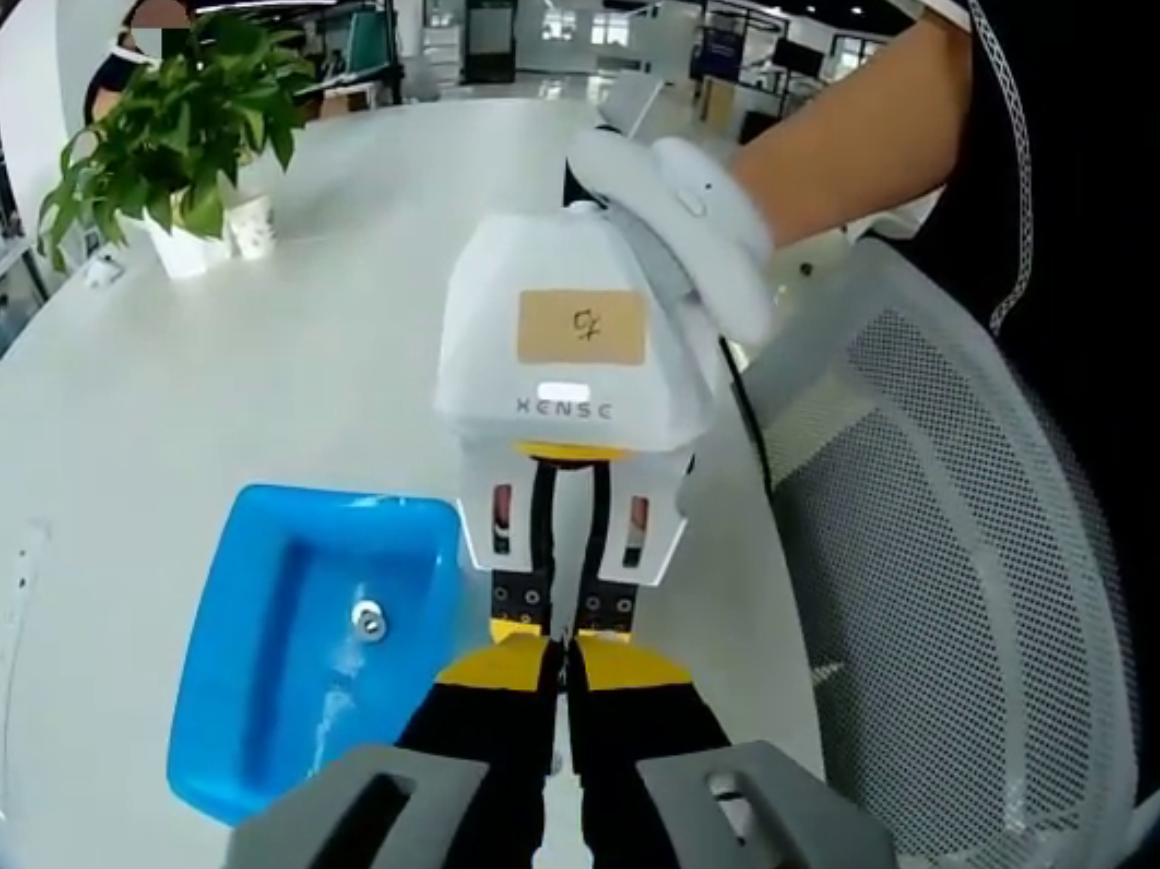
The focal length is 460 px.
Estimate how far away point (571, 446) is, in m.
0.10
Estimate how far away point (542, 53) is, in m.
3.99
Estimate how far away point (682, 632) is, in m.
0.22
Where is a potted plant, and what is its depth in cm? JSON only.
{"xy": [241, 116], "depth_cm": 32.6}
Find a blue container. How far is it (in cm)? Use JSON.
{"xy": [285, 688], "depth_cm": 17.7}
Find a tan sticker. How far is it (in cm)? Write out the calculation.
Location: (566, 324)
Endpoints: (518, 327), (645, 327)
Size in pixels = 645 - 518 = 127 px
Actual size ≈ 2.5 cm
Distance from the camera = focal length · actual size / size in pixels = 460 · 2.5 / 127 = 9.1 cm
